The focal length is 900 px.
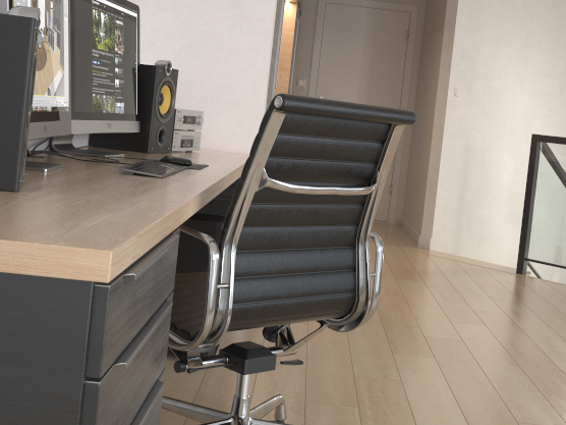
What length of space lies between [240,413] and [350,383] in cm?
106

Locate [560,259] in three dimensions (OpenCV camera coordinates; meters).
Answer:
(1.92, 0.33, 6.17)

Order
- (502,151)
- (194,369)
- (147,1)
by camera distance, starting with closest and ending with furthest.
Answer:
(194,369)
(147,1)
(502,151)

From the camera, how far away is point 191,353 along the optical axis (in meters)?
2.18

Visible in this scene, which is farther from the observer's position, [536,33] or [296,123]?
[536,33]

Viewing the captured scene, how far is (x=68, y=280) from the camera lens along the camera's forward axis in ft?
3.92

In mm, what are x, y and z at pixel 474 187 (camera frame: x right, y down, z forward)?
(1611, -212, 7498)

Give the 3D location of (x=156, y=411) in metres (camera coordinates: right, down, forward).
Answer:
(-0.24, 0.38, 1.78)

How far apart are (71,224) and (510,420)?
83.7 inches

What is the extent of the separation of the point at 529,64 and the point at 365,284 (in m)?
5.99

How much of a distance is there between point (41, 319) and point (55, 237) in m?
0.11

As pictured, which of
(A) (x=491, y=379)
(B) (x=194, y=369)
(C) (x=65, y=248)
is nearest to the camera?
(C) (x=65, y=248)

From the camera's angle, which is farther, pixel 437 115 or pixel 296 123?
pixel 437 115

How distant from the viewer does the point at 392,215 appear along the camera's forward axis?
8771 mm

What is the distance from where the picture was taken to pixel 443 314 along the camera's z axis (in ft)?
15.5

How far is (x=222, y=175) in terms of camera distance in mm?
2674

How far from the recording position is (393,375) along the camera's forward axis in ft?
11.5

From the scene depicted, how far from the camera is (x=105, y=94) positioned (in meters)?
2.94

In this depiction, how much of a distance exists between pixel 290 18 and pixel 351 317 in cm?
537

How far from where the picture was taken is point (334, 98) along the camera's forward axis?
28.5 ft

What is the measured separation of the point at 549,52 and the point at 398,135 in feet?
20.6

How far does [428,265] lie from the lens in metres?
6.36

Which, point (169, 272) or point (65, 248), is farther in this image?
point (169, 272)
